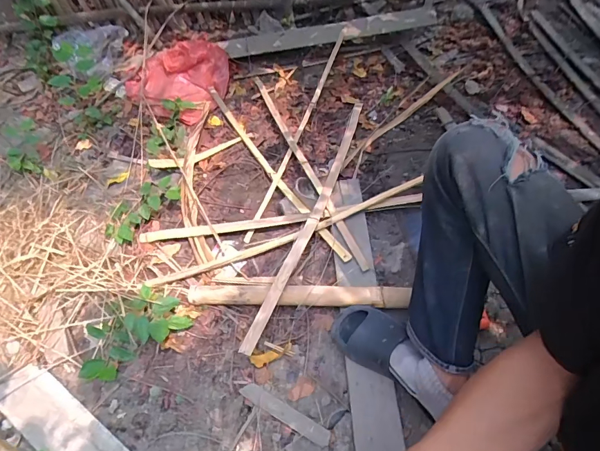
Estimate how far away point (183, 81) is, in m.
1.379
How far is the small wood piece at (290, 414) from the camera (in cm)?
83.4
